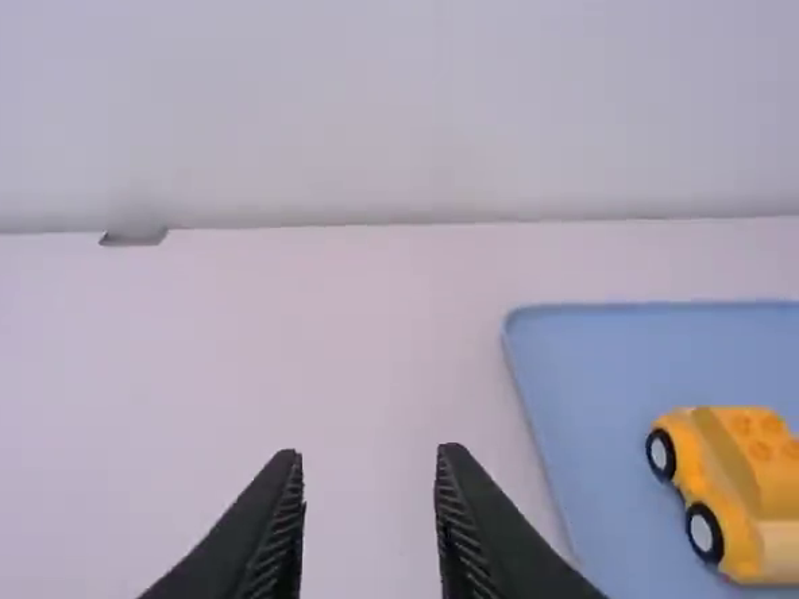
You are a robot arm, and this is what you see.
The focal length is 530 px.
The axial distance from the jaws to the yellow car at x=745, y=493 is 11.8 cm.
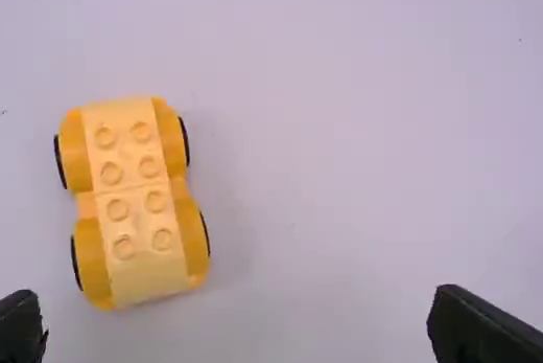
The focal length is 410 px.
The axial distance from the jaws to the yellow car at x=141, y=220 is 7.2 cm.
